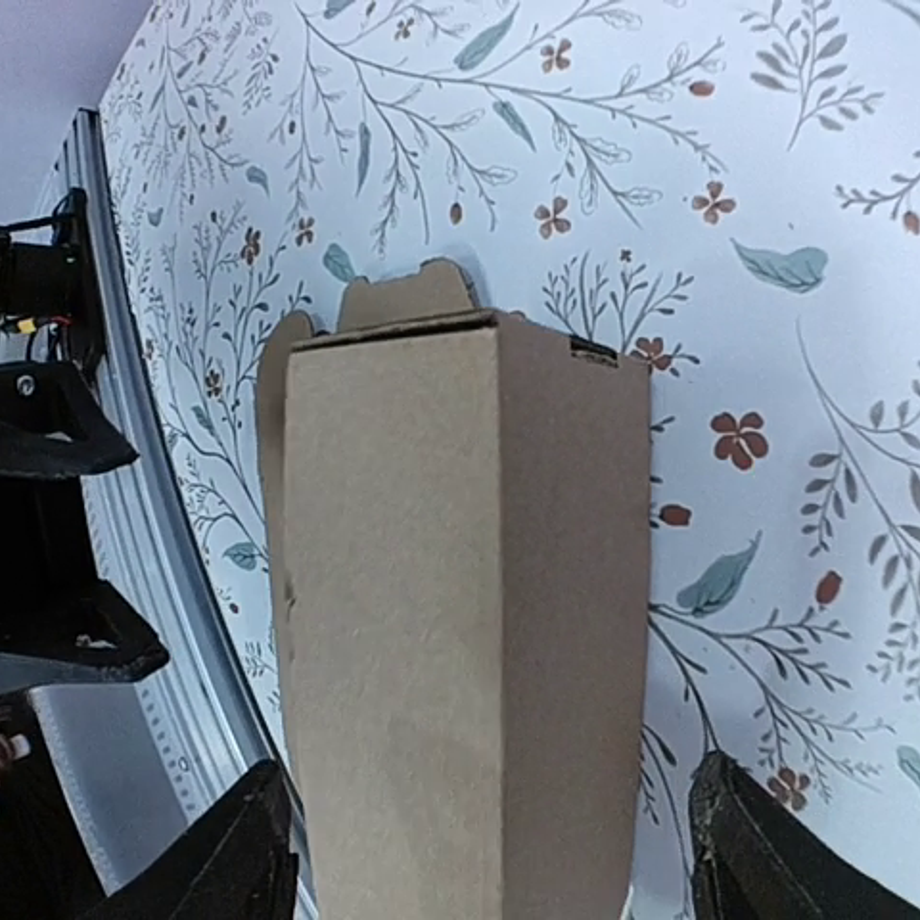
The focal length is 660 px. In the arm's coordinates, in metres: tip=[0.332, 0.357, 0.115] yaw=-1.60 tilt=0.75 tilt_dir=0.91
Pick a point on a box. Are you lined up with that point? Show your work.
Box: at (464, 551)
Where the gripper would land if it went straight down: (708, 629)
Error right in the image ≈ -0.014 m
Error up in the image ≈ 0.037 m
Image right, in the arm's axes = (cos(yaw), sin(yaw)) = (cos(-1.60), sin(-1.60)) = (-0.029, -1.000)
Image up, in the arm's axes = (-sin(yaw), cos(yaw)) = (1.000, -0.029)
Move = error right × image right + error up × image up = -0.014 × (-0.029, -1.000) + 0.037 × (1.000, -0.029) = (0.037, 0.013) m
Target = tip + move = (0.332, 0.357) + (0.037, 0.013) = (0.369, 0.370) m
Length of the move = √(0.037² + 0.013²) = 0.039 m
Lined up (within 0.02 m)? 0.039 ≥ 0.02, so no
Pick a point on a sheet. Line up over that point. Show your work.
Sheet: at (817, 206)
Where the gripper would land if it went straight down: (708, 629)
Error right in the image ≈ 0.037 m
Error up in the image ≈ 0.118 m
Image right, in the arm's axes = (cos(yaw), sin(yaw)) = (cos(-1.60), sin(-1.60)) = (-0.029, -1.000)
Image up, in the arm's axes = (-sin(yaw), cos(yaw)) = (1.000, -0.029)
Move = error right × image right + error up × image up = 0.037 × (-0.029, -1.000) + 0.118 × (1.000, -0.029) = (0.117, -0.040) m
Target = tip + move = (0.332, 0.357) + (0.117, -0.040) = (0.449, 0.317) m
Length of the move = √(0.117² + (-0.040)²) = 0.124 m
Lined up before moving (within 0.02 m)? 0.124 ≥ 0.02, so no
